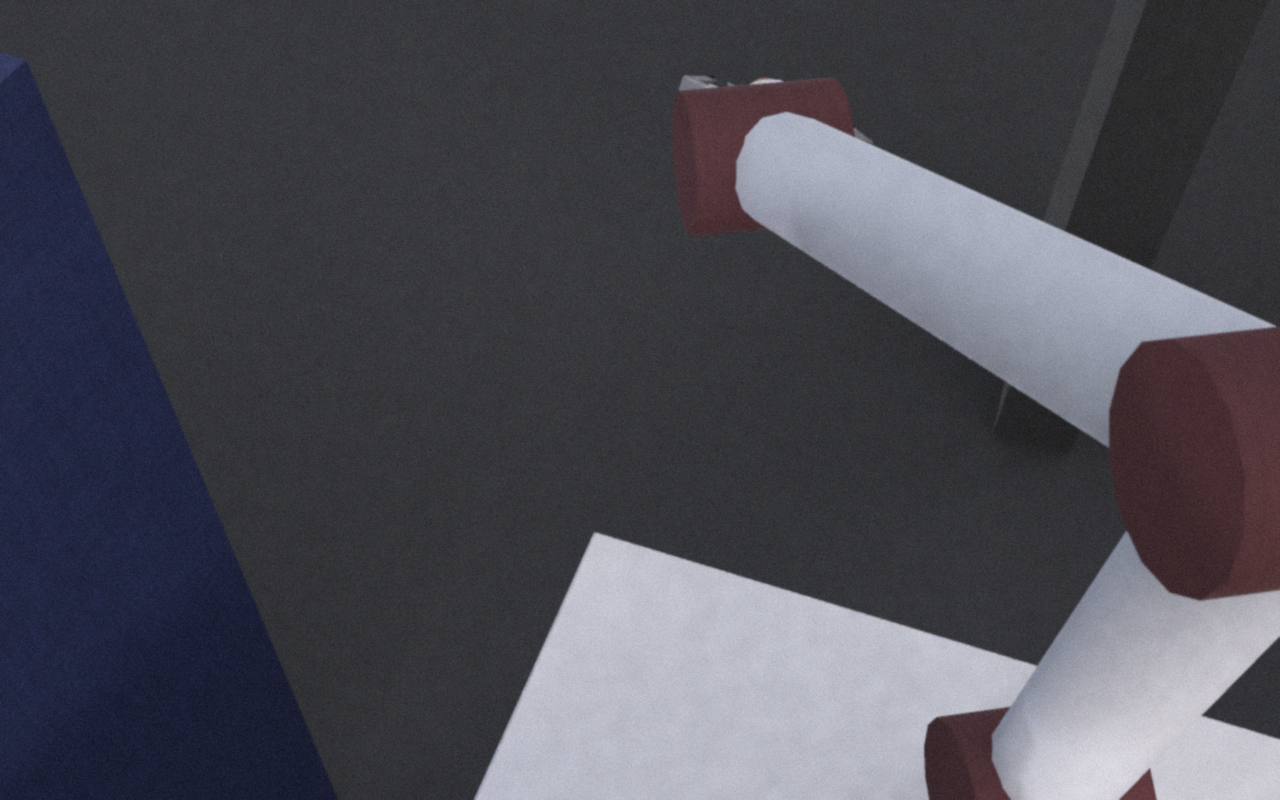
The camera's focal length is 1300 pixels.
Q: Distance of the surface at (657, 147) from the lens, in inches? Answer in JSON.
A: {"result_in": 91.9}
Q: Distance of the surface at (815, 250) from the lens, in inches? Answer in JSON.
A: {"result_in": 21.3}
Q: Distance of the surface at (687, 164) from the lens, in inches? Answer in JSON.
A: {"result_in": 24.3}
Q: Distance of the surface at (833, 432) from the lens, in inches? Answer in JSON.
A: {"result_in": 75.7}
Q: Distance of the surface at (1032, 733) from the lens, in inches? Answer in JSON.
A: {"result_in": 19.3}
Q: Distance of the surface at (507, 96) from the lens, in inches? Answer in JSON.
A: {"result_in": 95.4}
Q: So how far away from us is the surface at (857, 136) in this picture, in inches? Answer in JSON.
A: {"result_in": 31.3}
